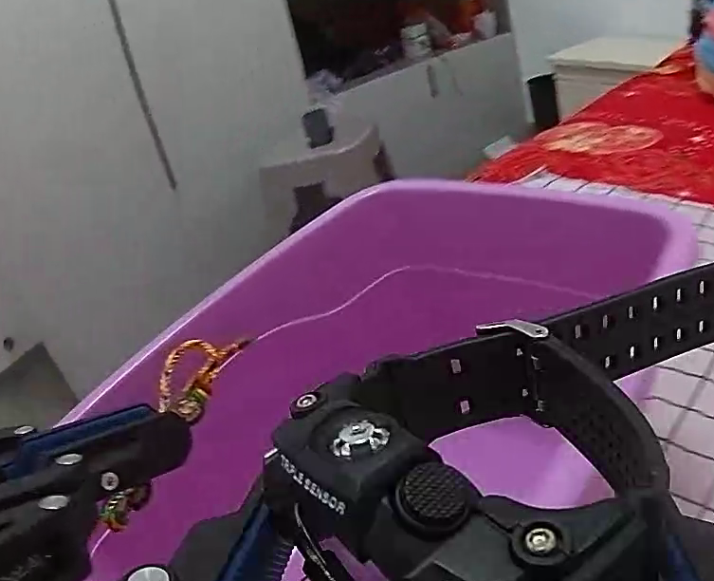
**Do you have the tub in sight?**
yes

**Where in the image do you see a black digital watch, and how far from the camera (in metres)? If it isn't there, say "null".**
x=428, y=510, 0.08 m

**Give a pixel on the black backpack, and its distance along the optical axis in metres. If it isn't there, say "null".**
null

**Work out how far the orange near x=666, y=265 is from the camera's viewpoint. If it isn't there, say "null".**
null

